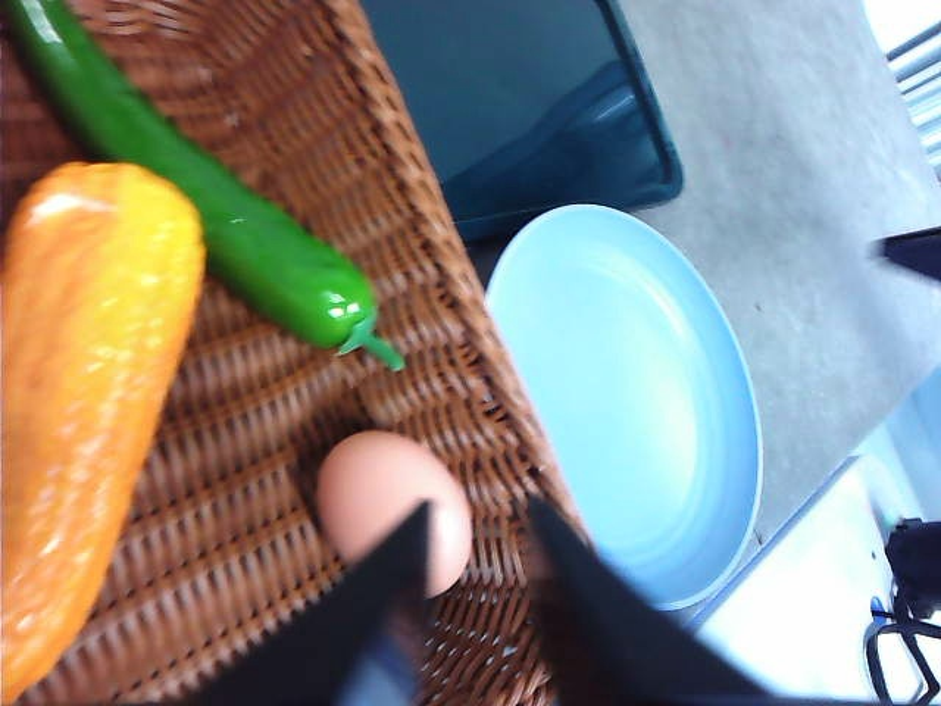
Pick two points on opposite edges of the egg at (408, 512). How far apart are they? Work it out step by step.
Actual size ≈ 5.5 cm
Edges: (319, 475), (471, 539)
Size in pixels = √((471 - 319)² + (539 - 475)²) = 165 px
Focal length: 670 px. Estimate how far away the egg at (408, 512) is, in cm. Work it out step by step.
Distance = focal length × actual size / size in pixels = 670 × 5.5 / 165 = 22.3 cm
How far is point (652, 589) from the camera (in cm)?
33.5
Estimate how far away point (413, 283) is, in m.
0.238
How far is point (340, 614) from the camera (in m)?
0.083
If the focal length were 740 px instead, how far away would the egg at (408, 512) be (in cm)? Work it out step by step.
Distance = focal length × actual size / size in pixels = 740 × 5.5 / 165 = 24.7 cm
